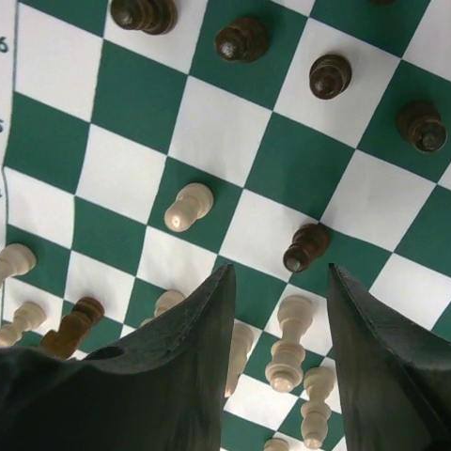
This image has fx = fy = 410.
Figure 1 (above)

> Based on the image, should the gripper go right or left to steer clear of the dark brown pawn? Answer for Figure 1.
left
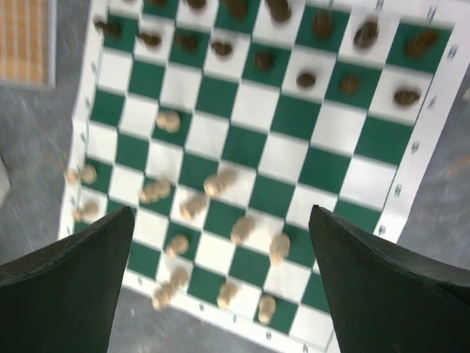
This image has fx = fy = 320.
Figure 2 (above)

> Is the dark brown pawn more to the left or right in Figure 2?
right
